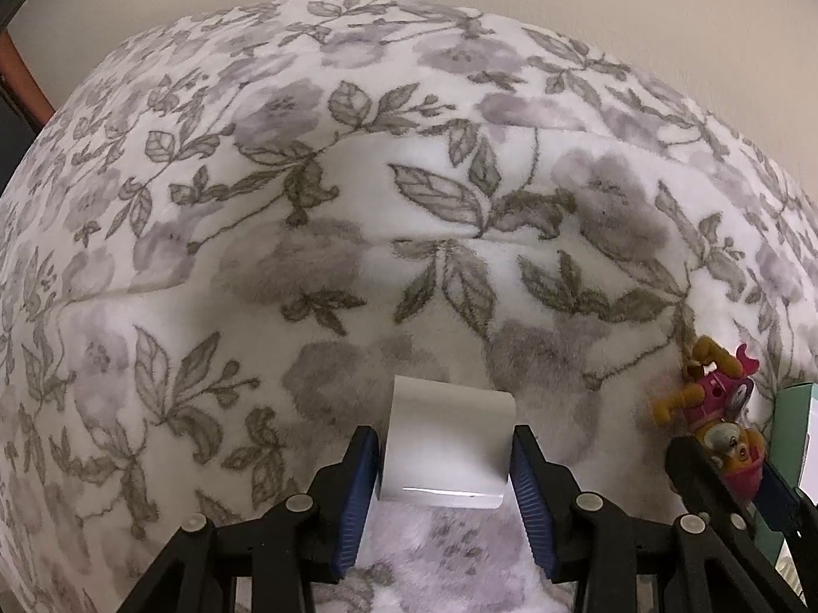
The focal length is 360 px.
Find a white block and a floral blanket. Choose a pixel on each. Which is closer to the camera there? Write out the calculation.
White block: pixel (448, 445), depth ≈ 10.8 cm
Floral blanket: pixel (265, 204), depth ≈ 15.9 cm
Depths: 10.8 < 15.9
Answer: white block
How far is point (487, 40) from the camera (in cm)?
20.0
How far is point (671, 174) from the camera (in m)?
0.17
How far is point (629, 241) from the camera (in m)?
0.16
